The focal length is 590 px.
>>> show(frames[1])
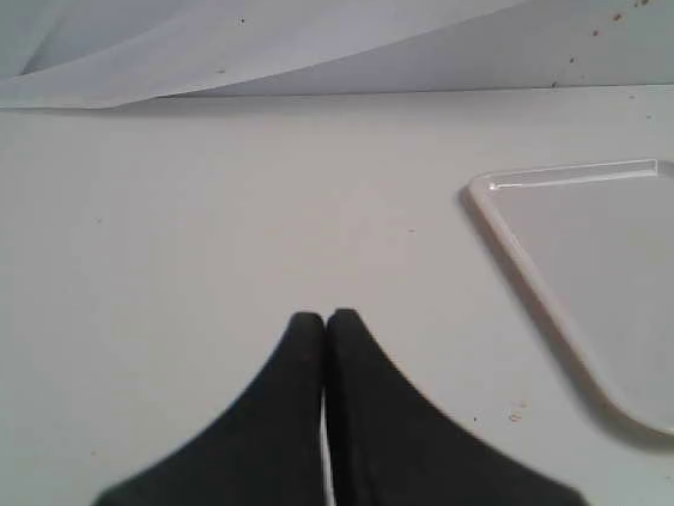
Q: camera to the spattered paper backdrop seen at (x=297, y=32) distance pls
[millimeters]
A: around 589 mm
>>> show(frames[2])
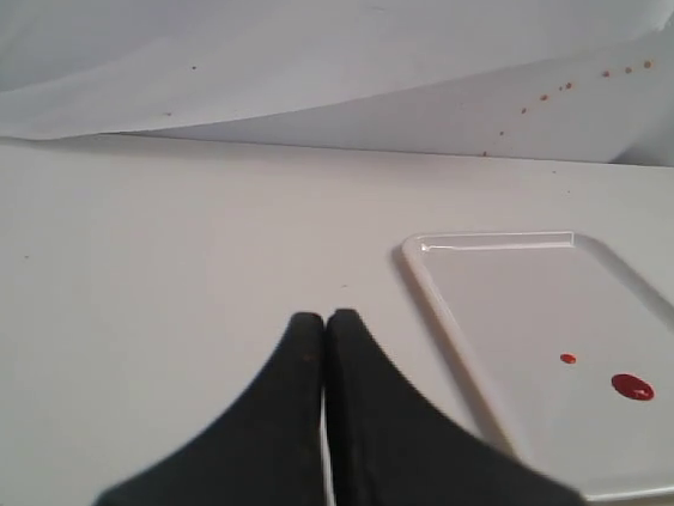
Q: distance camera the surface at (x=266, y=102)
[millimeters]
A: around 618 mm
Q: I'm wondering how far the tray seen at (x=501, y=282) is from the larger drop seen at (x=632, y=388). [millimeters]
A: around 127 mm
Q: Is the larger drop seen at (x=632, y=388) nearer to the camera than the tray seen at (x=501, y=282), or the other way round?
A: the larger drop
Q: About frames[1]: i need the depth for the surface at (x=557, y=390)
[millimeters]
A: around 338 mm
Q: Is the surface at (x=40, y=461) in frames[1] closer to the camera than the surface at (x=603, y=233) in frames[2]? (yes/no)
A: yes
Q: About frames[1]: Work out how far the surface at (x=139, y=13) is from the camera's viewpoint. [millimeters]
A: around 574 mm
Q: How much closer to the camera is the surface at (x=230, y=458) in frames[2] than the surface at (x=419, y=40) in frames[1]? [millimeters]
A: 583 mm
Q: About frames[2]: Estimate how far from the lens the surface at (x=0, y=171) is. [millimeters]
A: around 569 mm
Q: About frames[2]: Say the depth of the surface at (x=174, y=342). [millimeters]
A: around 397 mm
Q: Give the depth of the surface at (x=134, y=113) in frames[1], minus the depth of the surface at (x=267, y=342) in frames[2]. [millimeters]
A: 234 mm
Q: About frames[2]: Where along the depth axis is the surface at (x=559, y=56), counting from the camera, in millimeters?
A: around 617 mm
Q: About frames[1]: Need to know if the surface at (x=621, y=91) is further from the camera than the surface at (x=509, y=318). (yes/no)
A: yes
